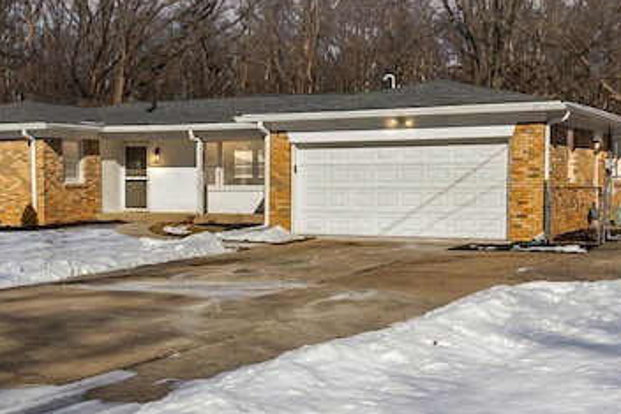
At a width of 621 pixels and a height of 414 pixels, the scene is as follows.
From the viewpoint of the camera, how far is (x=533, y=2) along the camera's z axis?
3881 cm

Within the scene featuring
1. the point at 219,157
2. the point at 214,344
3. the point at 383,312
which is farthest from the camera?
the point at 219,157

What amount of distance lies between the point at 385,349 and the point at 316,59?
1415 inches

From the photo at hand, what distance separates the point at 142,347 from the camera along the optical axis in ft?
28.1

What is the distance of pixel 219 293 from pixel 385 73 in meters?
29.5

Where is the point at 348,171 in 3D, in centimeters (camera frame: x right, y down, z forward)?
(83, -79, 2088)

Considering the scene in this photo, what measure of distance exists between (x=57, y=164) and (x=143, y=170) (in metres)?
3.15

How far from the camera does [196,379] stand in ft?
23.8

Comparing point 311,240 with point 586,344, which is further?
point 311,240

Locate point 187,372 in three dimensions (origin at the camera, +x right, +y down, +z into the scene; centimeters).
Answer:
(-99, 133, 753)

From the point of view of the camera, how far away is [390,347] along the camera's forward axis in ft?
27.6

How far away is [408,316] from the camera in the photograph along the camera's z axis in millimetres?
10248

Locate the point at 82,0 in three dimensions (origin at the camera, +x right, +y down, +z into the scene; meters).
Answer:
(-10.36, -9.38, 41.38)

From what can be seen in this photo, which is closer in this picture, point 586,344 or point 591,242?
point 586,344

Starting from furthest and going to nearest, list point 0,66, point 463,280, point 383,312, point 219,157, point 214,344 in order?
1. point 0,66
2. point 219,157
3. point 463,280
4. point 383,312
5. point 214,344

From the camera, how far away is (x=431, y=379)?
7685mm

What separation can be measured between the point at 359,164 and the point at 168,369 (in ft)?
44.3

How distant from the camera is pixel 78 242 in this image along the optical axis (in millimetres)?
19701

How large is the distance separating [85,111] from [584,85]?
2031 cm

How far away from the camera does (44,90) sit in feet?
133

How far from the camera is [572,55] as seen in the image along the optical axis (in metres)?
35.1

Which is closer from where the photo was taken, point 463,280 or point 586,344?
point 586,344

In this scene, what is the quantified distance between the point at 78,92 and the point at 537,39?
19424mm
